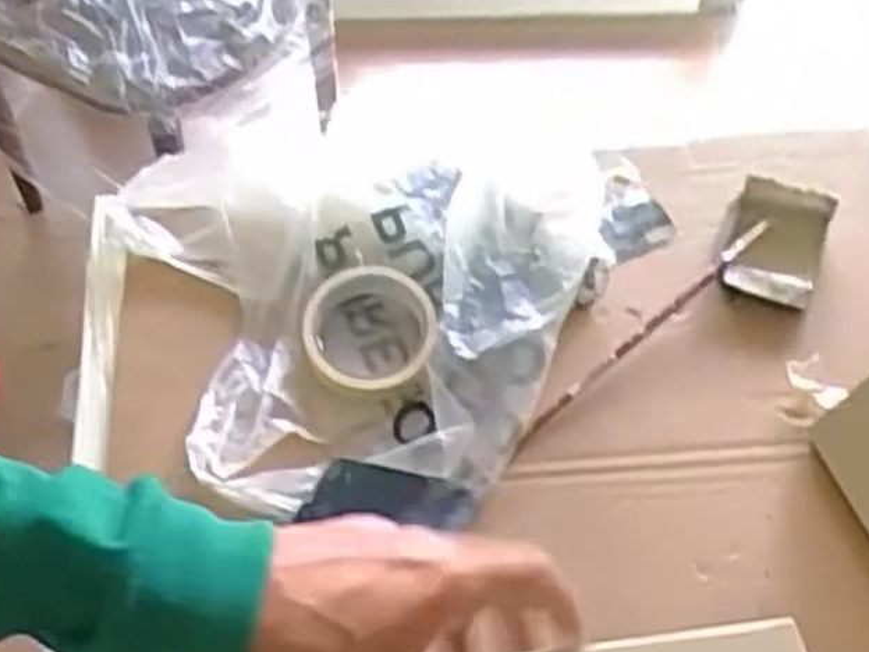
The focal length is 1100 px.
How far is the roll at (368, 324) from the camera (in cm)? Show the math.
Opposite edges: (300, 331), (437, 331)
Real span ~ 9.9 cm
Apparent span = 437 - 300 = 137 px
Distance = focal length * real span / apparent span = 1100 * 9.9 / 137 = 79.5 cm
